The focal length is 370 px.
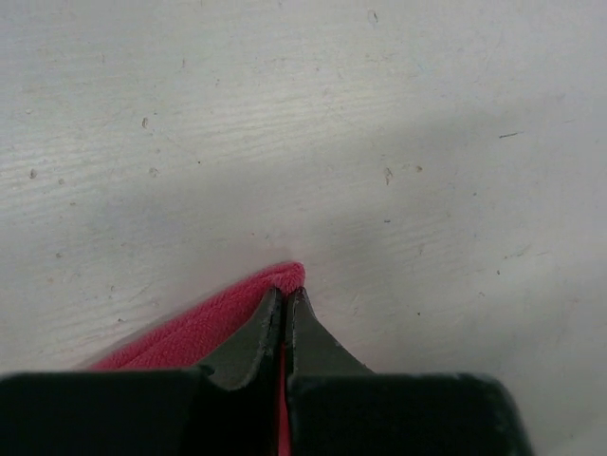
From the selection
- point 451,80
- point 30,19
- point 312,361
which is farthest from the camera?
point 451,80

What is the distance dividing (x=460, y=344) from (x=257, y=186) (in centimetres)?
12.6

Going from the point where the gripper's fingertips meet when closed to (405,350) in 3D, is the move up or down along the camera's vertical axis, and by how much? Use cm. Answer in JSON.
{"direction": "down", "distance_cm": 3.3}

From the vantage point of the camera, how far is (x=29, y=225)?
13.6 cm

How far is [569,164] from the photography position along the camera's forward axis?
0.595ft

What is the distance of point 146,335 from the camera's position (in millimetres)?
150

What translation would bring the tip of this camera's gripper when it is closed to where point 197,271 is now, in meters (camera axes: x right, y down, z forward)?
(-0.038, -0.008, 0.003)

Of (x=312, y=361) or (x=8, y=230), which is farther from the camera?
(x=8, y=230)

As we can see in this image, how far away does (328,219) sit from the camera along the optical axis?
0.160 m

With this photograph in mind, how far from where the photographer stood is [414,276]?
17.3 cm

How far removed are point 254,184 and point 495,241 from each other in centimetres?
11.9

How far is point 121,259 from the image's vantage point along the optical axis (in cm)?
14.5

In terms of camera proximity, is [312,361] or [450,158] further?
[450,158]

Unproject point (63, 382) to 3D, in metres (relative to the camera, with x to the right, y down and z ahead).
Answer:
(-0.022, 0.014, 0.033)

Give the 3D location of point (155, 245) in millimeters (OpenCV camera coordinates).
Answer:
(-62, 6, 147)

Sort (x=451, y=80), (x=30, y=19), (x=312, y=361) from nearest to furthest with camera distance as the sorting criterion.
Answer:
1. (x=312, y=361)
2. (x=30, y=19)
3. (x=451, y=80)

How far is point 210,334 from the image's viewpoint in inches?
5.84

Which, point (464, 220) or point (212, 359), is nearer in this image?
point (212, 359)

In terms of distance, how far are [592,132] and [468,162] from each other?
70mm

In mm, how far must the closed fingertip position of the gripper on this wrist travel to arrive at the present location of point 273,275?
11

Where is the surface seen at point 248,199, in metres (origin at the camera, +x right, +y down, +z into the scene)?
(-0.025, -0.013, 0.151)

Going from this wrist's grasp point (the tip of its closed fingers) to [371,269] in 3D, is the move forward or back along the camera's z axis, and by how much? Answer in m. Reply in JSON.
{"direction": "forward", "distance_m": 0.019}

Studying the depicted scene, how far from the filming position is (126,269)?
14.6 cm

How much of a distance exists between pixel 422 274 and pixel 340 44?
107 mm

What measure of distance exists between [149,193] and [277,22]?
83 mm

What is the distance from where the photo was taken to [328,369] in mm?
73
